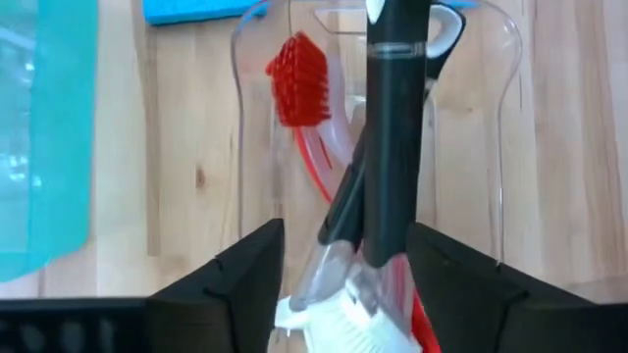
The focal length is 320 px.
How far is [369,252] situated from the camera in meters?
0.217

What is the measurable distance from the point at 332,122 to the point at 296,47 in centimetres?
6.0

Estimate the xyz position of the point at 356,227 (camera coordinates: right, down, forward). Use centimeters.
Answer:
(2.9, 3.6, 23.0)

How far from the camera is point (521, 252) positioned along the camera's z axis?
31.0cm

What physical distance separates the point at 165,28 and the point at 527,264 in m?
0.422

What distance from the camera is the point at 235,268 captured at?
0.071 m

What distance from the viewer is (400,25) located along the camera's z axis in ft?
0.550

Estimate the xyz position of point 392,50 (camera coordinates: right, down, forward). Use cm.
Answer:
(4.1, -7.0, 17.2)

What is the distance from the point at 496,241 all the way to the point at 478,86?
155mm

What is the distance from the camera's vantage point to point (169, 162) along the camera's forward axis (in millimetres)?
297

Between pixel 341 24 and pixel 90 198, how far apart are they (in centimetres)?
28.8

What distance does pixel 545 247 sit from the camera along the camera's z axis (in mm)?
312

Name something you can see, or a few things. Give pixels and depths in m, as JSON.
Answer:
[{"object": "brushes", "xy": [392, 147], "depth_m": 0.189}]

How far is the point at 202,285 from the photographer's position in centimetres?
6.3

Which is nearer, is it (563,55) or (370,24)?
(370,24)

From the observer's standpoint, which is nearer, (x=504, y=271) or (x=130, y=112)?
(x=504, y=271)

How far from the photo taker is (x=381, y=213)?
0.665 ft
